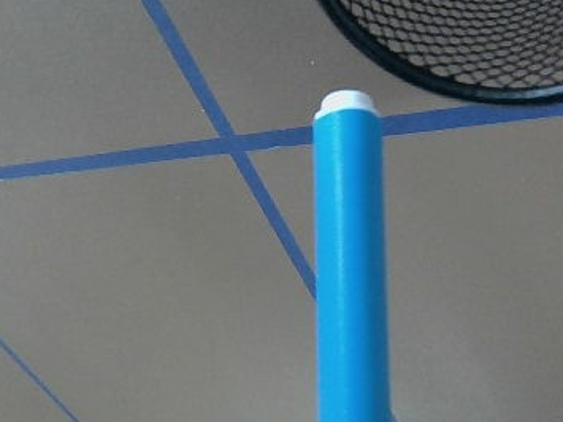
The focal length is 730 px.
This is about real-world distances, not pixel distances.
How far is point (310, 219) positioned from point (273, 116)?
6.6 centimetres

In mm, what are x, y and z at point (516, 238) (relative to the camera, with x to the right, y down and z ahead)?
(107, 13, 331)

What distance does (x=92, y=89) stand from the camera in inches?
15.19

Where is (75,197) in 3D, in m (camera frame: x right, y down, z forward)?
(-0.131, -0.009, 0.466)

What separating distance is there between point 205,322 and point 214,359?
0.148ft

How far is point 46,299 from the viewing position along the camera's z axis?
1.935 ft

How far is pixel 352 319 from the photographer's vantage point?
0.150m

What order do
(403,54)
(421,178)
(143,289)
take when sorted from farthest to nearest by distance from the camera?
(143,289) > (421,178) > (403,54)

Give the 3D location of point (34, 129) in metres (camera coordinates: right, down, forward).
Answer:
(-0.145, -0.048, 0.433)

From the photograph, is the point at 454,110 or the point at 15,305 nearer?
the point at 454,110

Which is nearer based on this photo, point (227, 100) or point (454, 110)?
point (454, 110)

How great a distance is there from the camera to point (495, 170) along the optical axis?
309mm

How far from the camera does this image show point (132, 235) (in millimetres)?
468

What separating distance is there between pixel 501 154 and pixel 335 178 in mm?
169

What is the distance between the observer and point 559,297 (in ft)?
1.131

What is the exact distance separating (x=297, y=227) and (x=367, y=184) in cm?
24.1

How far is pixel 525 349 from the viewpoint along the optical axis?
0.382 metres

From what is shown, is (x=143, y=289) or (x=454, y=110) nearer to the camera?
(x=454, y=110)

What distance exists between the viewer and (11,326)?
2.177 feet

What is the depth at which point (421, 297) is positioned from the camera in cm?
38.8

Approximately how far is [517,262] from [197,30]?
0.181m

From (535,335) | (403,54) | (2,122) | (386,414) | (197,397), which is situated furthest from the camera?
(197,397)

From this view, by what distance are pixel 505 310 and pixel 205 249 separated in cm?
17.9
